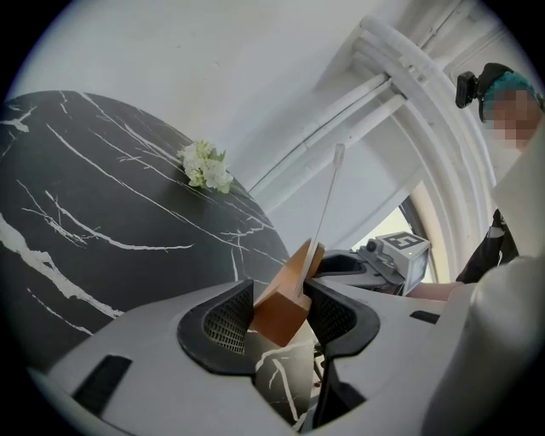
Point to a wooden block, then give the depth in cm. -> (285, 301), 9.0 cm
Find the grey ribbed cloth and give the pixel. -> I can't answer that: there isn't a grey ribbed cloth in the photo.
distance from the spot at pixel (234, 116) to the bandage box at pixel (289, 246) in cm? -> I don't see a bandage box.
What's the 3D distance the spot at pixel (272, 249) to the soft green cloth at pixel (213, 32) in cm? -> I can't find the soft green cloth in this picture.
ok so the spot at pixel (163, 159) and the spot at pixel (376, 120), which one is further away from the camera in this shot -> the spot at pixel (376, 120)
